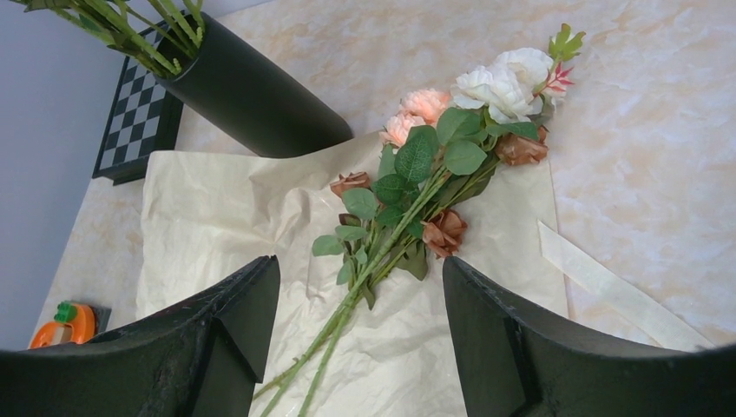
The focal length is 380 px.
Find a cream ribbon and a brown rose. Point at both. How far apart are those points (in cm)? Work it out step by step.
Cream ribbon: pixel (678, 338), depth ≈ 27.4 cm
Brown rose: pixel (445, 228), depth ≈ 35.5 cm
Gap across the image ≈ 17.5 cm
Depth gap = 35.5 - 27.4 = 8.1 cm
Straight-line distance = √(gap across the image² + depth gap²) = √(17.5² + 8.1²) = 19.3 cm
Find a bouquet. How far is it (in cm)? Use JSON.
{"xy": [463, 130], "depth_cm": 33.8}
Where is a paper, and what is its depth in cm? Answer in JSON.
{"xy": [236, 208], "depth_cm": 44.9}
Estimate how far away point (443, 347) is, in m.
0.35
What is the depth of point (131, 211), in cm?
64.4
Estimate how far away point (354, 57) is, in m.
0.51
